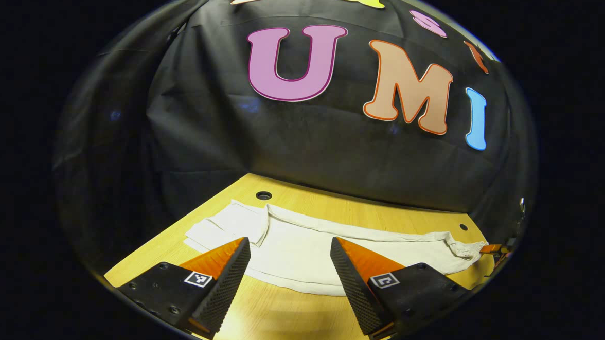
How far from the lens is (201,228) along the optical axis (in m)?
0.317

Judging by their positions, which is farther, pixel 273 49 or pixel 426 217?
pixel 426 217

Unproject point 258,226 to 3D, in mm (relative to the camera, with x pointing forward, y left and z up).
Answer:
(363, 104, -154)

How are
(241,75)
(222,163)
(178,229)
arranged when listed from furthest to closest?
(222,163) > (241,75) > (178,229)

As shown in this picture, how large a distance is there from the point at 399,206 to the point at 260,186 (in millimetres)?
531

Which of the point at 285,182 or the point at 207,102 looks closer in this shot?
the point at 207,102

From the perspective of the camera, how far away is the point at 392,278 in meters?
0.064

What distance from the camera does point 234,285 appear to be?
84 millimetres

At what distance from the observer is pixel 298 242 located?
336mm

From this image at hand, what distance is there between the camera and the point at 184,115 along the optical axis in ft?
1.466

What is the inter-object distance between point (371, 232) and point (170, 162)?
2.448ft

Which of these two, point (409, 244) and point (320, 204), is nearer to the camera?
point (409, 244)

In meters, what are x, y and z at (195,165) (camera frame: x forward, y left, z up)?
(0.543, 0.413, 0.020)

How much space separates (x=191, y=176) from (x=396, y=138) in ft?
2.446

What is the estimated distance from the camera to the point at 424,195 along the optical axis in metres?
0.495

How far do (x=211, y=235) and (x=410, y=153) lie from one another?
601mm

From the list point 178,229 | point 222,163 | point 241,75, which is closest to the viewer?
point 178,229

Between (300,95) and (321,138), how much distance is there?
0.155 meters

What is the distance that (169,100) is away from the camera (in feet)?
1.296

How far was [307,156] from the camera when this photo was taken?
51.9 cm

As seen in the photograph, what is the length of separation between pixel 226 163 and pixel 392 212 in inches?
25.44

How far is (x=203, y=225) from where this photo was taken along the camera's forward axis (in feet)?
1.077

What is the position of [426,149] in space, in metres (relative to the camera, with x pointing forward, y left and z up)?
(0.409, -0.392, 0.073)
